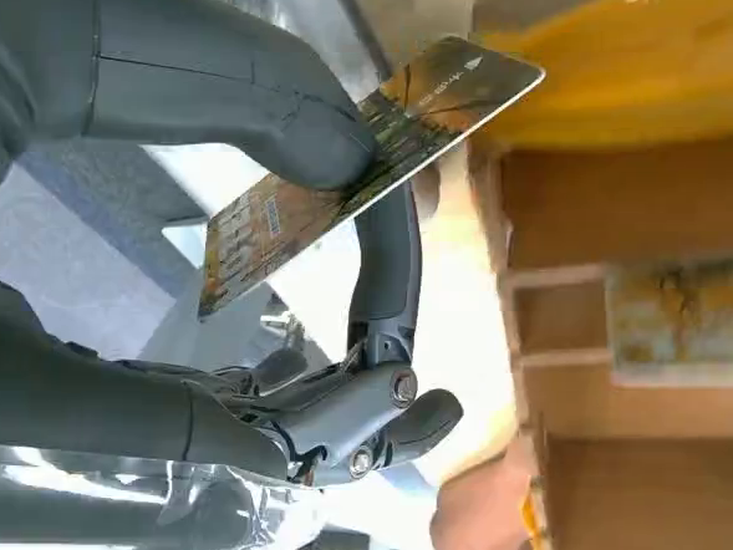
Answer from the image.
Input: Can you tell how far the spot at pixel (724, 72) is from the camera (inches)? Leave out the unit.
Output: 4.5
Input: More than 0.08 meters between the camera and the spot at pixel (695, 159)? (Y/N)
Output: Y
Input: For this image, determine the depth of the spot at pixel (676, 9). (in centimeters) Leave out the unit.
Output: 12.7
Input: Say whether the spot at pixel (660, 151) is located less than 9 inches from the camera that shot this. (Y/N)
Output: Y
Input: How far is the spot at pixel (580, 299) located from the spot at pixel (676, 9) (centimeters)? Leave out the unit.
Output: 7.4
